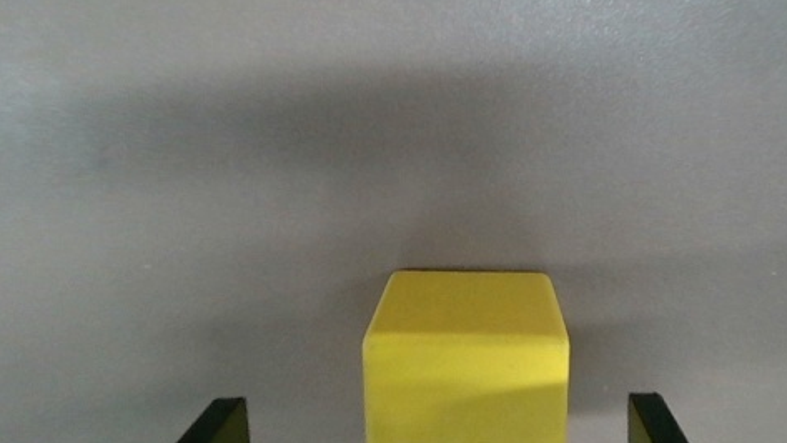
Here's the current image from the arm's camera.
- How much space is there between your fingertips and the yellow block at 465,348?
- 2.0 centimeters
